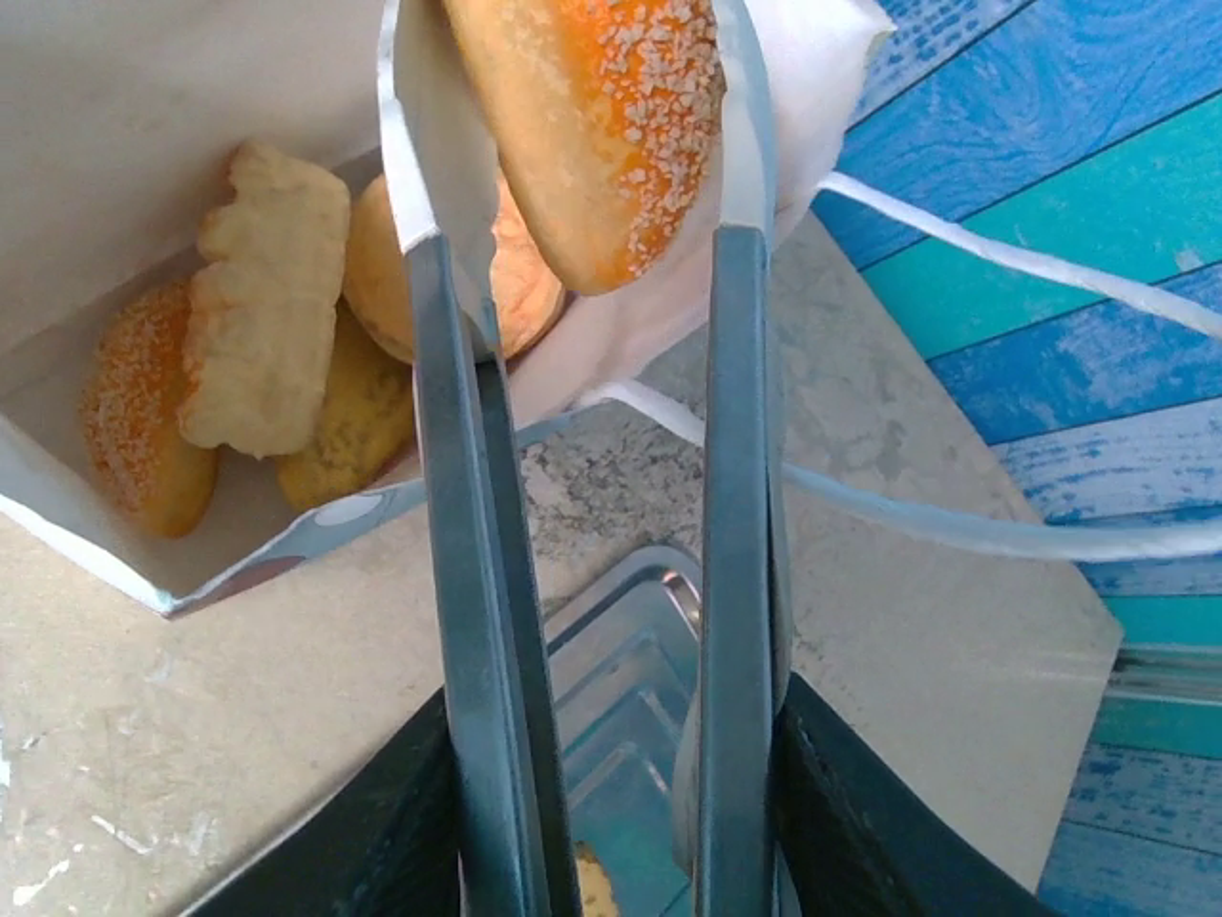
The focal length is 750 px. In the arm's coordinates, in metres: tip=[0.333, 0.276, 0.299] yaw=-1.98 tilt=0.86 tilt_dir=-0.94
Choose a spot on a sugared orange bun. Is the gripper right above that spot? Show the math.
Sugared orange bun: at (596, 119)
Where the gripper would land: (622, 709)
Gap right in the picture ≈ 0.007 m (measured in the arm's xy plane; from this camera angle, the point appears left of the landing spot)
Gap up in the picture ≈ 0.102 m
Picture right, in the arm's axes = (cos(yaw), sin(yaw)) = (cos(-1.98), sin(-1.98)) = (-0.398, -0.917)
Picture up, in the arm's axes = (-sin(yaw), cos(yaw)) = (0.917, -0.398)
Move = gap right × picture right + gap up × picture up = 0.007 × (-0.398, -0.917) + 0.102 × (0.917, -0.398) = (0.091, -0.047) m
New position = tip + move = (0.333, 0.276) + (0.091, -0.047) = (0.424, 0.229) m
Distance to move = √(0.091² + (-0.047)²) = 0.102 m
Lined up (within 0.02 m)? 0.102 ≥ 0.02, so no
